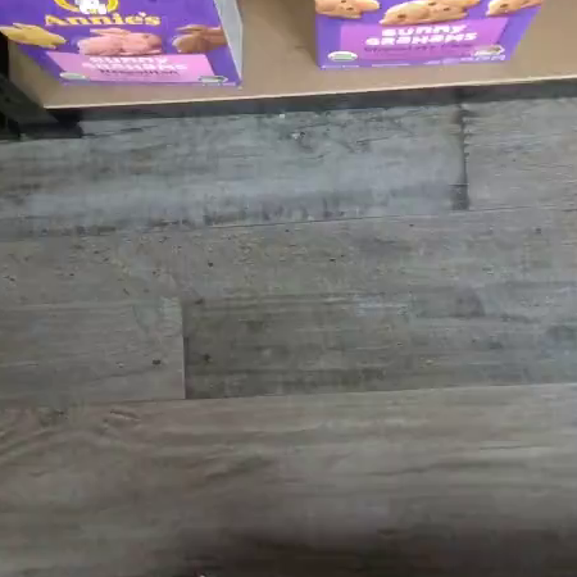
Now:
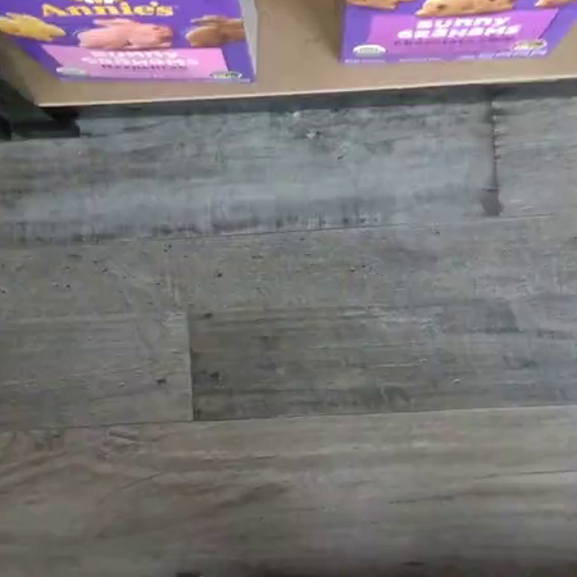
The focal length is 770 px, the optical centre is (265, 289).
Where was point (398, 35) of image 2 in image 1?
[366, 42]
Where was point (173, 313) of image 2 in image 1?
[168, 299]
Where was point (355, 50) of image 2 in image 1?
[330, 56]
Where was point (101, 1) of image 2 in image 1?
[96, 13]
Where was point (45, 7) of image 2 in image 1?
[47, 17]
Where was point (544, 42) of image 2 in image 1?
[501, 48]
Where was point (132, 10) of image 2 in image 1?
[123, 20]
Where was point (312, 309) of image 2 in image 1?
[295, 296]
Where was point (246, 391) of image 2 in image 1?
[235, 371]
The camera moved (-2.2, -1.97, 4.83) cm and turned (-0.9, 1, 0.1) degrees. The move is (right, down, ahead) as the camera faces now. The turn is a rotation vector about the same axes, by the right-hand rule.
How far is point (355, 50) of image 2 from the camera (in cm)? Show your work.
Match in image 1: (330, 56)
Lens distortion: small
With the camera's turn undone = (330, 56) rotated by (0.9, -1, -0.1) degrees = (316, 43)
Shift in x = 316 - 355 = -39 px
Pixels from centre = 316 - 265 = 51 px
Depth = (focal length * move right - pixels from centre * move ahead) / shift = (770 * (-2.2) - 51 * 4.83) / (-39) = (-1694 - 246.33) / (-39) = -1940.33 / (-39) = 49.8 cm
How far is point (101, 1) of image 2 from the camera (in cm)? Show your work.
Match in image 1: (96, 13)
Lens distortion: small
With the camera's turn undone = (96, 13) rotated by (0.9, -1, -0.1) degrees = (80, -2)
Shift in x = 80 - 101 = -21 px
Pixels from centre = 80 - 265 = -185 px
Depth = (focal length * move right - pixels from centre * move ahead) / shift = (770 * (-2.2) - (-185) * 4.83) / (-21) = (-1694 - (-893.55)) / (-21) = -800.45 / (-21) = 38.1 cm
